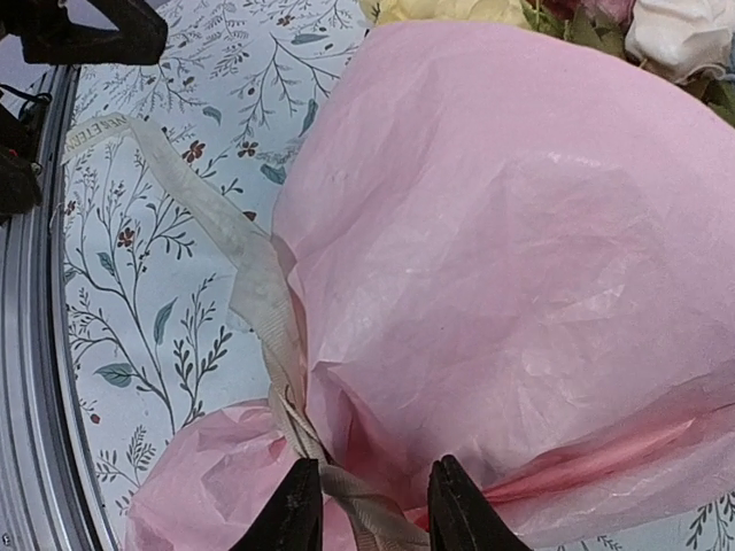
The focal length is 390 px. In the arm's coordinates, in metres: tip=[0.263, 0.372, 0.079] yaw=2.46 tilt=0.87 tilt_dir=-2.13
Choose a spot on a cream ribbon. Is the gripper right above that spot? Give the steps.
Cream ribbon: at (371, 525)
Where the gripper would land: (379, 469)
Error right in the image ≈ -0.002 m
Error up in the image ≈ -0.016 m
Image right, in the arm's axes = (cos(yaw), sin(yaw)) = (cos(2.46), sin(2.46)) = (-0.777, 0.630)
Image up, in the arm's axes = (-sin(yaw), cos(yaw)) = (-0.630, -0.777)
Move = error right · image right + error up · image up = -0.002 · (-0.777, 0.630) + (-0.016) · (-0.630, -0.777) = (0.012, 0.011) m
New position = tip + move = (0.263, 0.372) + (0.012, 0.011) = (0.275, 0.383) m
Length of the move = √(0.012² + 0.011²) = 0.016 m
Lined up (within 0.02 m)? 0.016 < 0.02, so yes
